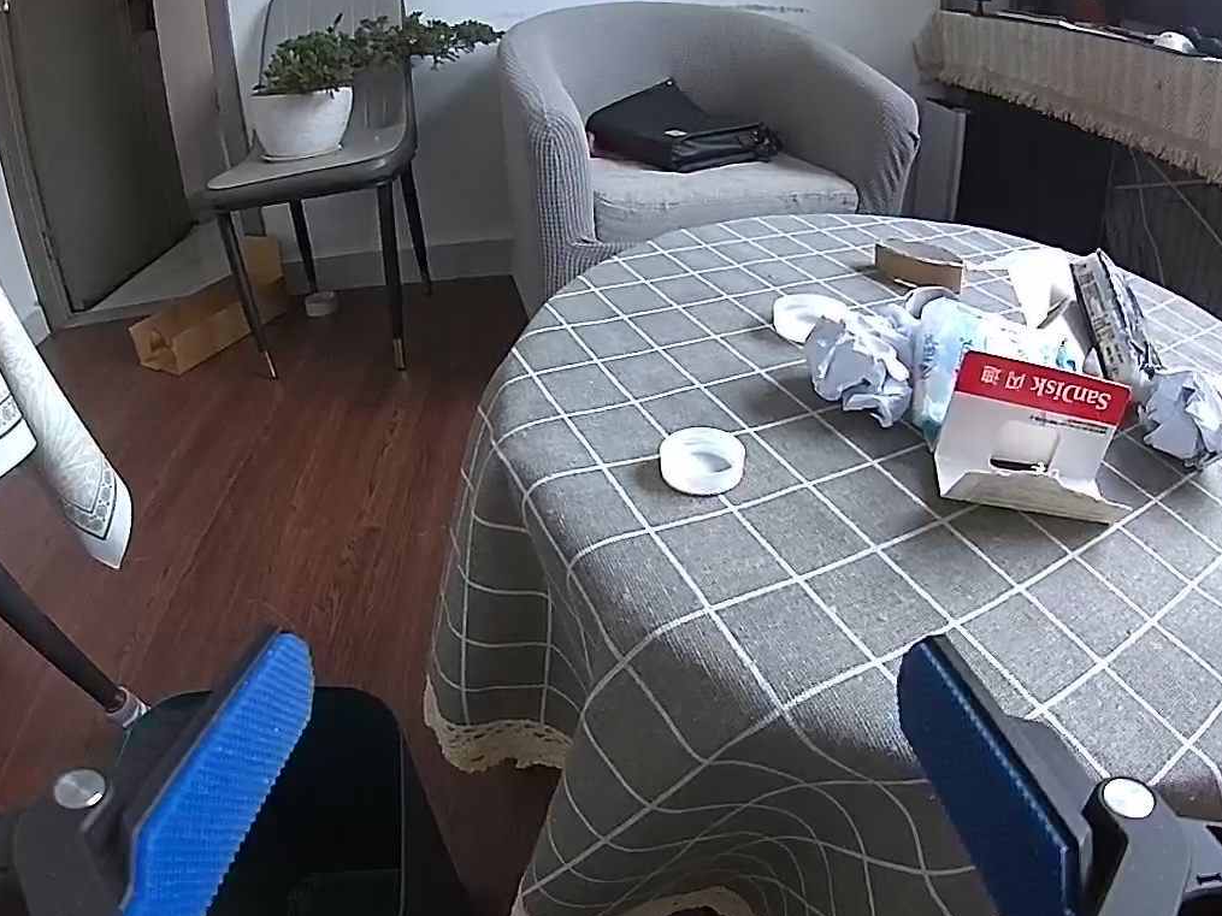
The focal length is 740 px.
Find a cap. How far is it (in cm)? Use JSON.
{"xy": [702, 459], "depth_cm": 28.0}
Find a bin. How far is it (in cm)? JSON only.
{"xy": [341, 872], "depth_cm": 59.4}
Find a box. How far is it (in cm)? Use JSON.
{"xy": [1033, 432], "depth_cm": 25.3}
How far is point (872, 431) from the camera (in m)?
0.294
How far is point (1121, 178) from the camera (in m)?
1.432
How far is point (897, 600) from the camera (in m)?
0.214
